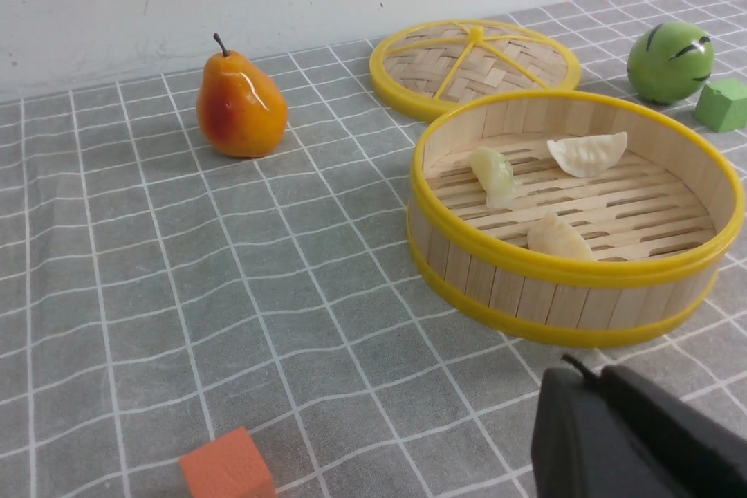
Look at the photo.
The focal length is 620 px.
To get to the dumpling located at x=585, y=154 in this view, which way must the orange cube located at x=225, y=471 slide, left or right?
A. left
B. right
B

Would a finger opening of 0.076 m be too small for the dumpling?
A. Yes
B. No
B

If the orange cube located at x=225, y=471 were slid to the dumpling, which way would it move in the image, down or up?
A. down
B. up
B

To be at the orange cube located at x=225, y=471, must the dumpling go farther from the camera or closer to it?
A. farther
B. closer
B

